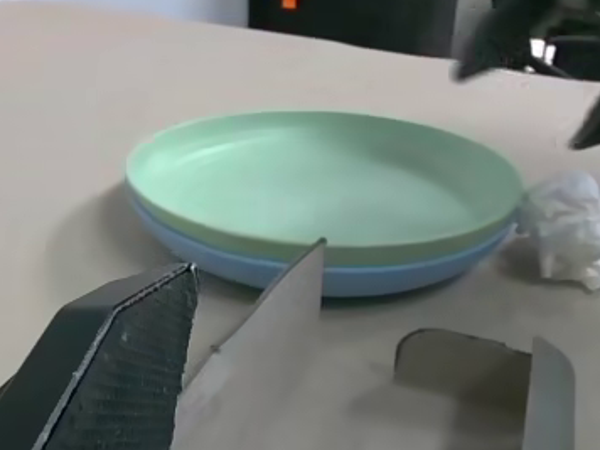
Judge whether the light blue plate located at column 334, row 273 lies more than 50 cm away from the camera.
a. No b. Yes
a
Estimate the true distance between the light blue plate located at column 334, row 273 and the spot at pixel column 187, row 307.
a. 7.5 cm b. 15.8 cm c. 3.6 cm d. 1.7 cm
b
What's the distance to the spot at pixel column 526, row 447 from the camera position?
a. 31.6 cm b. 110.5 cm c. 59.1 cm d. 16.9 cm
d
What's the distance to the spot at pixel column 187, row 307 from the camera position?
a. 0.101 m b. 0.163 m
a
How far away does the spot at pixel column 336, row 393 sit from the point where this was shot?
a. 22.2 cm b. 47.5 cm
a
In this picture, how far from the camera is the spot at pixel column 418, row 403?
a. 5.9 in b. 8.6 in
b
